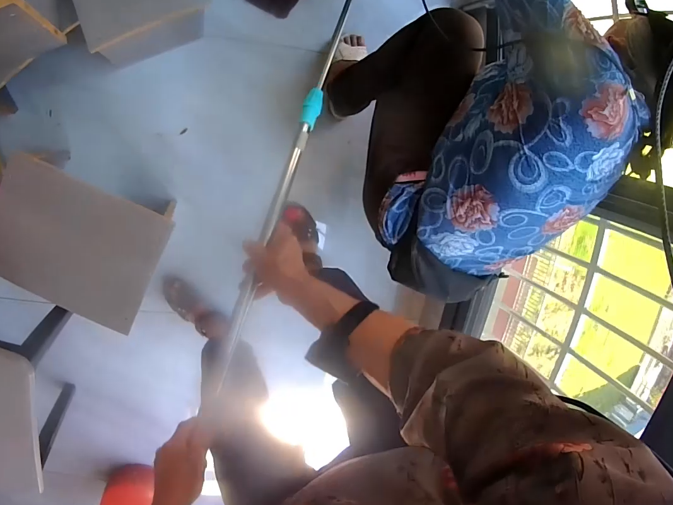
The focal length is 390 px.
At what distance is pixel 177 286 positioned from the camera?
3.305 ft

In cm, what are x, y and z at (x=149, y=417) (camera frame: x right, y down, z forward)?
(-60.8, 56.2, 111.1)

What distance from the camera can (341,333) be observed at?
429 mm

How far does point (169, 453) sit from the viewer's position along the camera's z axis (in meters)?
0.39

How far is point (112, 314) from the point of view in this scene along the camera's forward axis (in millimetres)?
644

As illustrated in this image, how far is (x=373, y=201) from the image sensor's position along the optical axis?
2.344 feet

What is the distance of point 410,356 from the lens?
1.187 ft

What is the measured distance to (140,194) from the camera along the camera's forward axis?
0.89m

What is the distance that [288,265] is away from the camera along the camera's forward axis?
1.530 feet

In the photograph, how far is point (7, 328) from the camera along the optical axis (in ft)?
2.63

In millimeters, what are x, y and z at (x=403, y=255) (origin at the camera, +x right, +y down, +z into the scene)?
(128, 6, 737)

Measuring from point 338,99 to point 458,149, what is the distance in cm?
44.5

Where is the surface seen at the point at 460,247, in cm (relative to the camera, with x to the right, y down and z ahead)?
(22.3, -0.8, 67.0)
